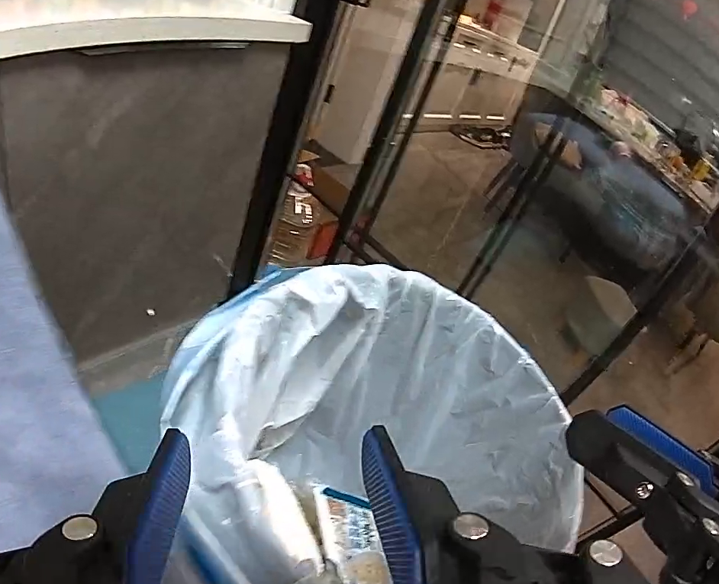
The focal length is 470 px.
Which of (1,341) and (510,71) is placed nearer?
(1,341)

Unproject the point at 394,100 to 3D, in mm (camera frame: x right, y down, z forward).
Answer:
(68, -320, 745)

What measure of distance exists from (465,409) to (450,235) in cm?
46.6

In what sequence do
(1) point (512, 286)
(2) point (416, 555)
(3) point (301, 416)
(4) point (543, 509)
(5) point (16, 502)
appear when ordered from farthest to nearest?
(1) point (512, 286)
(3) point (301, 416)
(4) point (543, 509)
(5) point (16, 502)
(2) point (416, 555)

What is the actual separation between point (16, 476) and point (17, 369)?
0.204 ft

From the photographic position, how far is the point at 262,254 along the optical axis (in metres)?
1.177

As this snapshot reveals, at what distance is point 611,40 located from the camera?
524mm

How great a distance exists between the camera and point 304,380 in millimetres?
369

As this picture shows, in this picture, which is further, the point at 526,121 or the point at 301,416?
the point at 526,121

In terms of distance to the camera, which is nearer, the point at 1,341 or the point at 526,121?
the point at 1,341

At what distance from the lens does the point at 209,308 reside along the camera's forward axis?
117.0 cm

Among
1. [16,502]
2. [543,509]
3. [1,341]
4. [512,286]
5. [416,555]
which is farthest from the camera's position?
[512,286]

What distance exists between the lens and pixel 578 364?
69.1 cm

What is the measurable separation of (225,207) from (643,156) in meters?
0.791

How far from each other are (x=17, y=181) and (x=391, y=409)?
0.607m

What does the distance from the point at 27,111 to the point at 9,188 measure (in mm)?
125

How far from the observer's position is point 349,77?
87.9 centimetres

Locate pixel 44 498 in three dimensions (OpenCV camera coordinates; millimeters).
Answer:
(-133, 90, 155)

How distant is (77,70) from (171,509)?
2.130 ft

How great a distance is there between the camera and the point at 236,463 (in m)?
0.197

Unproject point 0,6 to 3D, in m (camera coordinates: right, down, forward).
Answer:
(-0.511, -0.453, 0.456)

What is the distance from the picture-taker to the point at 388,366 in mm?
392

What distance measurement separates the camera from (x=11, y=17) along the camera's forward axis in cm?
42.3
